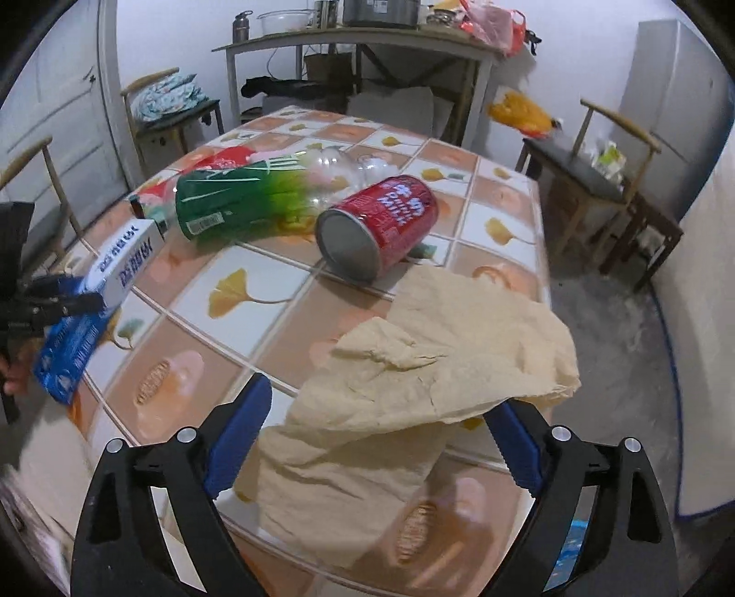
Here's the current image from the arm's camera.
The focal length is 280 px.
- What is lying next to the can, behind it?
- A green and clear bottle.
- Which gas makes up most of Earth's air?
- Nitrogen.
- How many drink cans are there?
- There is one drink can.
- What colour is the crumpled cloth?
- The crumpled cloth is beige.
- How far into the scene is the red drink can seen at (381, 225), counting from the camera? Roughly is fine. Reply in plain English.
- From where the picture was taken, the red drink can seen at (381, 225) is about 20 cm away.
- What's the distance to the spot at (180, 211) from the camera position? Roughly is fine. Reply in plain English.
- The spot at (180, 211) appears at a camera distance of 21 cm.
